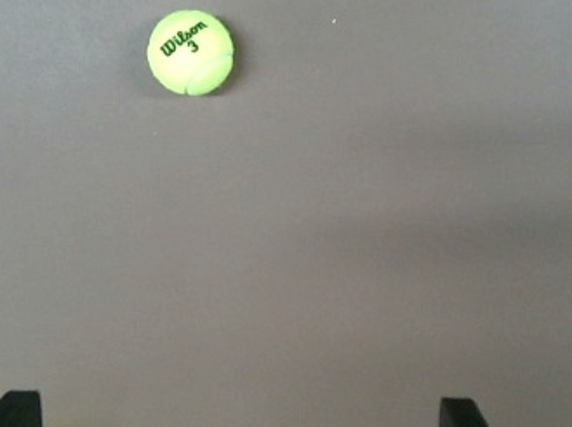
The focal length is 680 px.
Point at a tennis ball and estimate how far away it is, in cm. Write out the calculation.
Pixel: (192, 47)
Opposite edges: (148, 52), (232, 52)
Span in the image = 232 - 148 = 84 px
Real span: about 6.6 cm
Depth = focal length * real span / span in the image = 680 * 6.6 / 84 = 53.4 cm
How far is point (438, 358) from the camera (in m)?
0.630
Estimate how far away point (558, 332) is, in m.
0.626
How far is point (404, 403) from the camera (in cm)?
63.7
